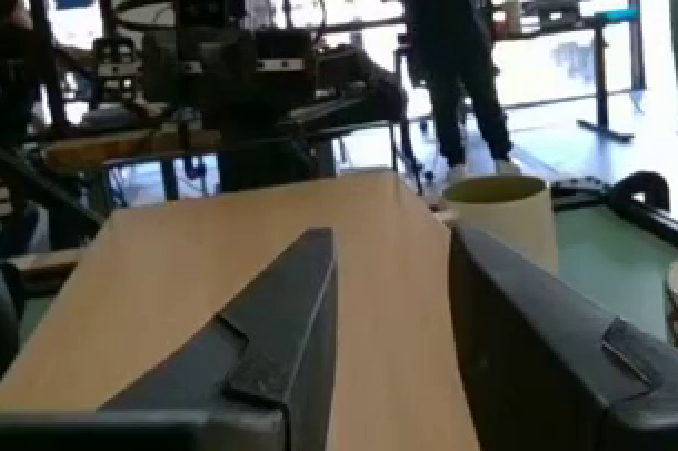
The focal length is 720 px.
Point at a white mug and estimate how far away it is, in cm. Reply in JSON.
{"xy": [501, 203], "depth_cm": 58.9}
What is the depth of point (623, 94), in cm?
394.3
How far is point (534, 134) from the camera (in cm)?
358.4
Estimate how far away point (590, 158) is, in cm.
308.9
